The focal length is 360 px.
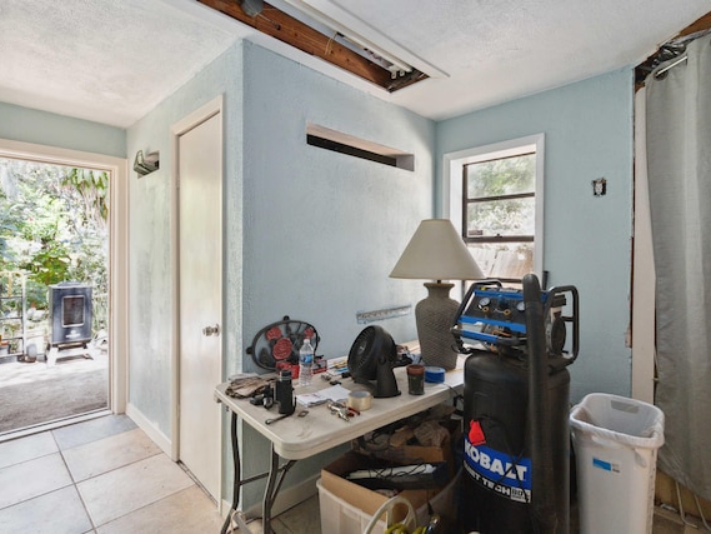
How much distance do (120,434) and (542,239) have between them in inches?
136

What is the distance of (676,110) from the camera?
189 centimetres

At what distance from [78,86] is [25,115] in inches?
27.6

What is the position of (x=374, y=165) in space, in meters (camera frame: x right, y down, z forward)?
(0.13, -0.70, 2.52)

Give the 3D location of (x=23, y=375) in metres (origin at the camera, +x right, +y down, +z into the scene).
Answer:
(-3.85, 1.26, 4.19)

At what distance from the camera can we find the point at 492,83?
236 cm

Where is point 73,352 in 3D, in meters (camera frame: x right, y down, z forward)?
(-4.01, 1.21, 5.15)

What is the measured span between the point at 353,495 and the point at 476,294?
3.39 ft

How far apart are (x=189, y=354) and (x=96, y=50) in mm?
1792

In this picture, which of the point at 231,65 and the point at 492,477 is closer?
the point at 492,477

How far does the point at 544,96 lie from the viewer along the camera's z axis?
96.5 inches

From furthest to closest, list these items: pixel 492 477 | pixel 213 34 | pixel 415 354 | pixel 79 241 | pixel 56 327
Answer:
pixel 79 241
pixel 56 327
pixel 415 354
pixel 213 34
pixel 492 477

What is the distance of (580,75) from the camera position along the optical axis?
2242mm

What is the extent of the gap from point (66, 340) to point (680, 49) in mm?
6820

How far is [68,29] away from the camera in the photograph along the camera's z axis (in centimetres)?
177

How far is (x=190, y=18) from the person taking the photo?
169 centimetres

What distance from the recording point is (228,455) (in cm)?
197

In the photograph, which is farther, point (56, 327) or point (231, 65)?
point (56, 327)

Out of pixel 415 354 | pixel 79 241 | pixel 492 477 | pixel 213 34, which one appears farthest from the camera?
pixel 79 241

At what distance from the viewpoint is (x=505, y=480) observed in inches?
56.2

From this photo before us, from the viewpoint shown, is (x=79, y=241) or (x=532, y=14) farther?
(x=79, y=241)

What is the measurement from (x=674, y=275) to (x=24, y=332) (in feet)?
22.4

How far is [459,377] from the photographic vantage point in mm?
1950
